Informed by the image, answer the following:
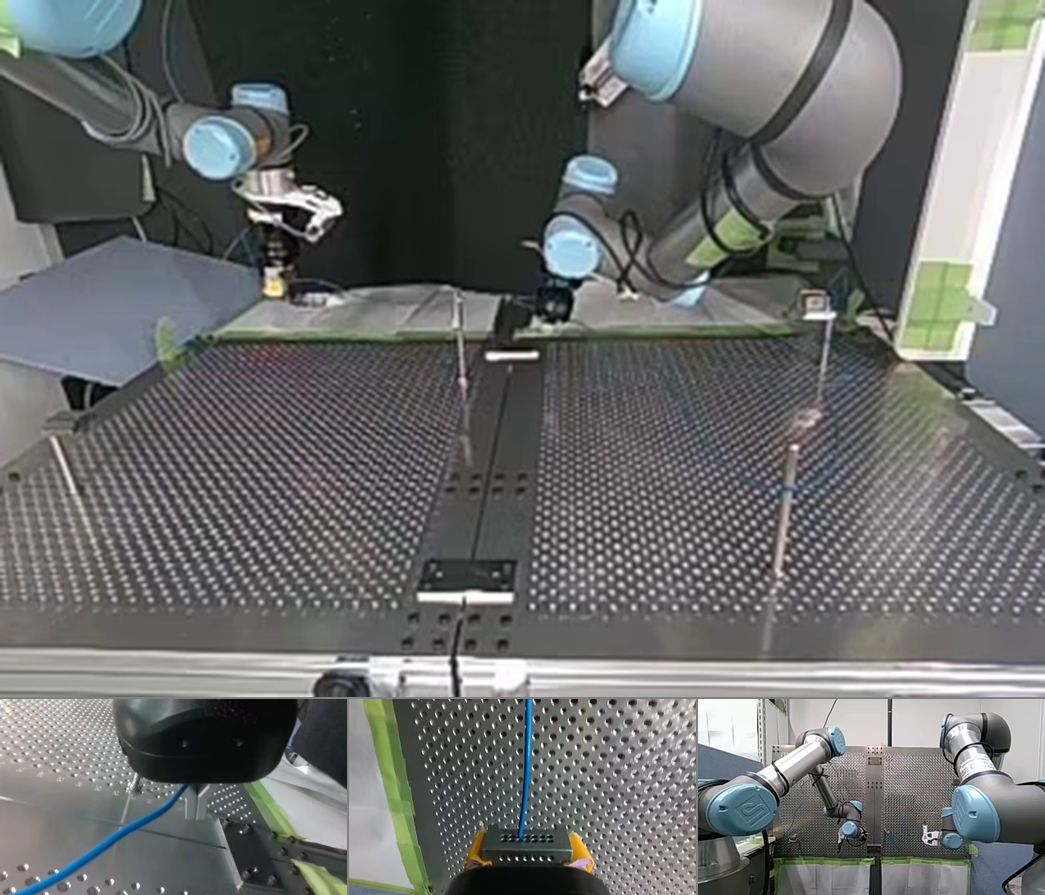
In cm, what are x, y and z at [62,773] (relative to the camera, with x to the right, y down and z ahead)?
(-12.9, -3.6, 28.3)

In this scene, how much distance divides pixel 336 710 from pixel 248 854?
710mm

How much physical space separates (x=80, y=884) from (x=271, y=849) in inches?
8.78

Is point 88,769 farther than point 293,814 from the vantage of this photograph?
No

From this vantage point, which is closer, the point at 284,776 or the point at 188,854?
the point at 188,854

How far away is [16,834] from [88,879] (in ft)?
0.225

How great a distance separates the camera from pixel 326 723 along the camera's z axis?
2.540 feet

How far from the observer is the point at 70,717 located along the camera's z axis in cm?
42.1

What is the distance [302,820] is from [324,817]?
8.1 centimetres

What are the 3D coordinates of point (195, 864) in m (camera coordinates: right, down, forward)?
(0.019, 0.057, 0.236)

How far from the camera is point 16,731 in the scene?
0.322 metres

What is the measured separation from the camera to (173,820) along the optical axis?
28.1 cm

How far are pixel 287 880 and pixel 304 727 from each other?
79.4cm

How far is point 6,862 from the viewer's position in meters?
0.172

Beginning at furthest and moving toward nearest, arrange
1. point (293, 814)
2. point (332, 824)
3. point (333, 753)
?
point (333, 753), point (332, 824), point (293, 814)

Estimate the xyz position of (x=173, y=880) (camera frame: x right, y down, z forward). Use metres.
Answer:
(-0.002, 0.064, 0.211)

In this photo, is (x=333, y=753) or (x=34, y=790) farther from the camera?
(x=333, y=753)

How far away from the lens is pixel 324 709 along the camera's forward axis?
790 mm

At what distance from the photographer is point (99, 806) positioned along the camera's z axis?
25.7 cm

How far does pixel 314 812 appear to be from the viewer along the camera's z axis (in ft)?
1.522

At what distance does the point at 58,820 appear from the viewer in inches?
8.73

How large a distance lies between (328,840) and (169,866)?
29.2 cm

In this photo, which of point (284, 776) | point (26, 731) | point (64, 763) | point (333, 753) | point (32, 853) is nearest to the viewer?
point (32, 853)
